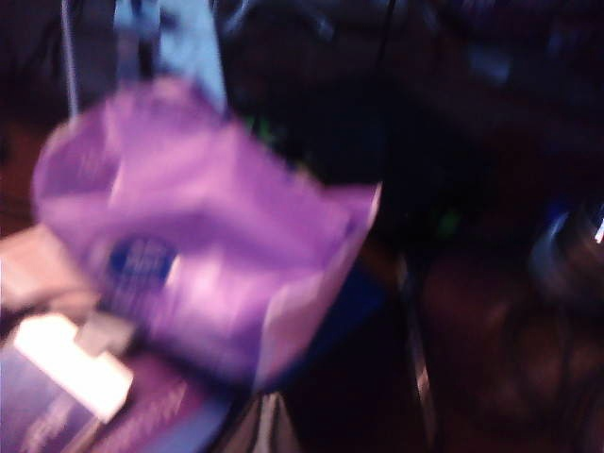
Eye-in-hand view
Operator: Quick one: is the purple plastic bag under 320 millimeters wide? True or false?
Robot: true
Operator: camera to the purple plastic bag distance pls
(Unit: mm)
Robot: 175
